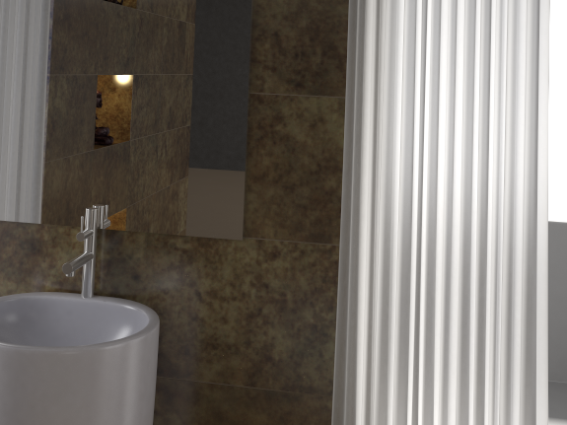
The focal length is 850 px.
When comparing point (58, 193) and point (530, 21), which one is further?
point (58, 193)

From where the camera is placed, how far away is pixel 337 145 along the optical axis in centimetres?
212

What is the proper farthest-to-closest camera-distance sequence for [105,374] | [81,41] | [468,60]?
1. [81,41]
2. [468,60]
3. [105,374]

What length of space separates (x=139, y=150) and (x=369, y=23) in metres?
0.66

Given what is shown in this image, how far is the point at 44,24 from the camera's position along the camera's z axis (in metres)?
2.16

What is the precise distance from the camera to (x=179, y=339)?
2.25 meters

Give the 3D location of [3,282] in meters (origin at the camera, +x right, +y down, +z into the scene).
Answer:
(-0.73, 0.18, 2.28)

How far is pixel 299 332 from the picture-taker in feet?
7.24

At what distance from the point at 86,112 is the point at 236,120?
394 mm

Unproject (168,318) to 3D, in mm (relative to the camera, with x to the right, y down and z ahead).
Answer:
(-290, 258, 2242)

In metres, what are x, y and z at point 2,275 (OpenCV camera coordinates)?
(-0.73, 0.16, 2.28)

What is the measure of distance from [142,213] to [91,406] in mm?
508

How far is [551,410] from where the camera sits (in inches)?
172

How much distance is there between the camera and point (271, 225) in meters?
2.17

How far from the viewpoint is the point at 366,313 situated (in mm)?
2146

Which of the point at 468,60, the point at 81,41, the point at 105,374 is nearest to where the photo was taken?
the point at 105,374

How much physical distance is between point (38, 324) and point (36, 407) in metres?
0.40

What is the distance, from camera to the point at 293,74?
211cm

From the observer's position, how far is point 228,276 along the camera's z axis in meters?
2.21

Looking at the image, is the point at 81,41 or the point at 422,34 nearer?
the point at 422,34

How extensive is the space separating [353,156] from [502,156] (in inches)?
13.6

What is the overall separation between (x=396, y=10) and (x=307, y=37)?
23 centimetres

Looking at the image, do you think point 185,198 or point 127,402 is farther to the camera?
point 185,198
